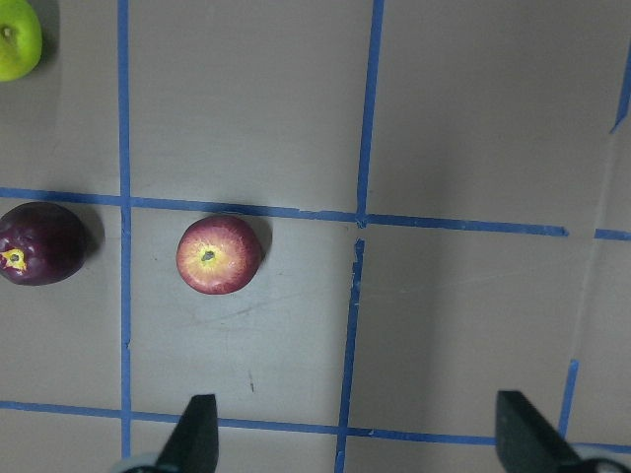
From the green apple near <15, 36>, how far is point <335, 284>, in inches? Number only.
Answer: 14.4
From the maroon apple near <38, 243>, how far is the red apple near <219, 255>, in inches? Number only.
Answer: 6.2
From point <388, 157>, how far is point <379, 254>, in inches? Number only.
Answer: 3.9
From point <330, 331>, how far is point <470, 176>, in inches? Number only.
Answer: 8.4
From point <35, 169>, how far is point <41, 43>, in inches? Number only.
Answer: 4.8
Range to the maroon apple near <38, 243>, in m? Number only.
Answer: 0.402
